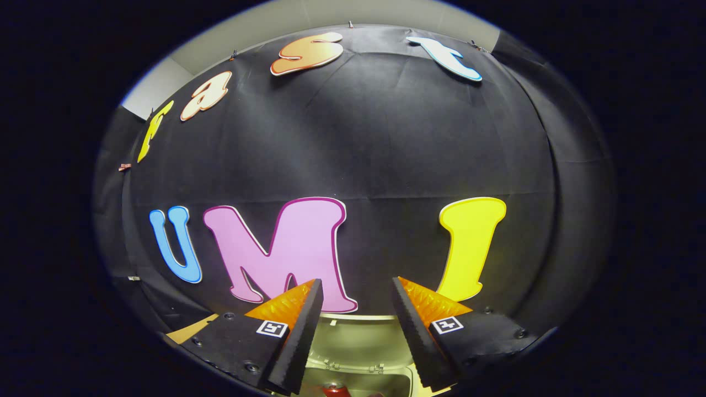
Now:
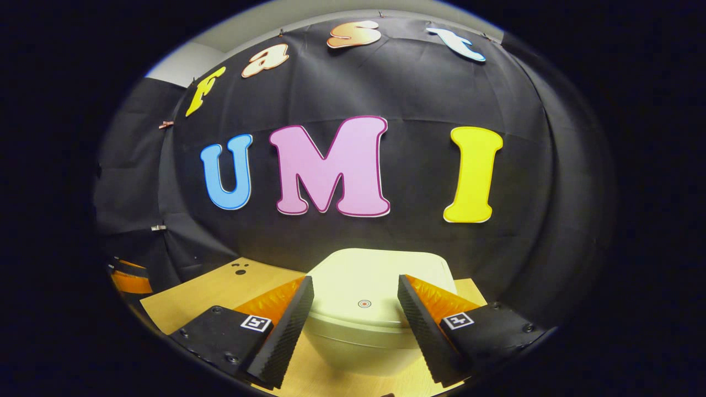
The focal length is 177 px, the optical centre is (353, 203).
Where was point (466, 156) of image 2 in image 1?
[457, 245]
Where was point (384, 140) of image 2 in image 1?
[342, 234]
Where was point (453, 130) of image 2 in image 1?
[444, 209]
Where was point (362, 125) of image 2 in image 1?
[310, 212]
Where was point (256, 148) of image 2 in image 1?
[194, 226]
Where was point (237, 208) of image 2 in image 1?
[195, 282]
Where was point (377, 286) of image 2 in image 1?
out of view
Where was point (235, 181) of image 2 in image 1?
[184, 257]
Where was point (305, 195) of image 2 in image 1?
[256, 288]
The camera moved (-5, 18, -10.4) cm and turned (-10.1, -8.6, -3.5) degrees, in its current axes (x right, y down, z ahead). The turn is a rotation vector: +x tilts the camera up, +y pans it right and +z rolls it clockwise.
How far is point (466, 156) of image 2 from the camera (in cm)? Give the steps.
Same point in image 1: (457, 245)
Lens distortion: too large to triangulate
Depth ≈ 36.6 cm
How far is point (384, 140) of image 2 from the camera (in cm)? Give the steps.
Same point in image 1: (342, 234)
Lens distortion: too large to triangulate
Depth ≈ 40.4 cm
